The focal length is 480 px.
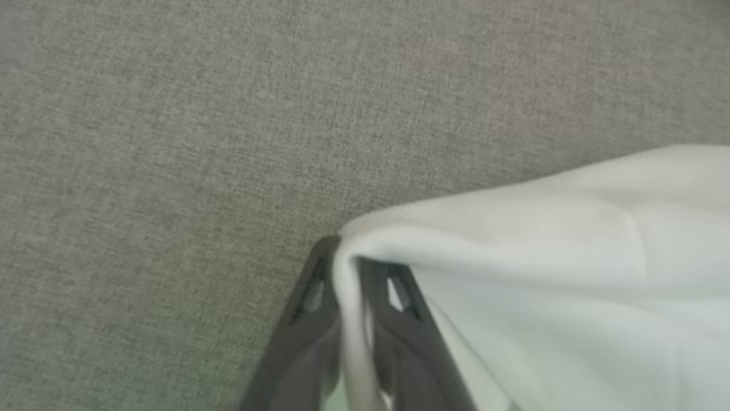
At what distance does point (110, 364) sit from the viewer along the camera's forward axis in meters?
0.12

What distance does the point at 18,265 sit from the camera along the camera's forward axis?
0.393ft

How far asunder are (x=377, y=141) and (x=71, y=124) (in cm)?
8.7

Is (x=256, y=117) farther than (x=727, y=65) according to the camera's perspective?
No

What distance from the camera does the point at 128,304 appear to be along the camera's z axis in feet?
0.40

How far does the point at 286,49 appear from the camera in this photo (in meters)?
0.15

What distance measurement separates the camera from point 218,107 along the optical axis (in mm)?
139

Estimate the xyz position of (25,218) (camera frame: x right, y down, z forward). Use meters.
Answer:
(-0.091, 0.003, 0.123)

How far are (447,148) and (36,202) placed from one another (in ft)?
0.38

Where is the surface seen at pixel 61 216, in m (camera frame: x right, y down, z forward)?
(-0.081, 0.003, 0.125)

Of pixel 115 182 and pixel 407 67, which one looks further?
pixel 407 67

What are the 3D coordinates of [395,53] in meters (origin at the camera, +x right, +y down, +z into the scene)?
(0.009, -0.047, 0.153)

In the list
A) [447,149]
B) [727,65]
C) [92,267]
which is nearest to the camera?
[92,267]

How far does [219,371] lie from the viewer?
11.9 cm

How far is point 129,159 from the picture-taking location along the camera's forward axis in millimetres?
132

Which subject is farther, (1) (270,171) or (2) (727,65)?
(2) (727,65)

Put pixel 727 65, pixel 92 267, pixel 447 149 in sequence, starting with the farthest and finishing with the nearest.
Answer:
1. pixel 727 65
2. pixel 447 149
3. pixel 92 267

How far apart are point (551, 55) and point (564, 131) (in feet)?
0.09

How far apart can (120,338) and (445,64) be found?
12.2 centimetres

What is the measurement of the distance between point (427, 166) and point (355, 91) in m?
0.03

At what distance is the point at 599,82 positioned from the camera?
0.526ft

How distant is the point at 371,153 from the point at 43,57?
0.331ft

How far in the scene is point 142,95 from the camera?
138mm
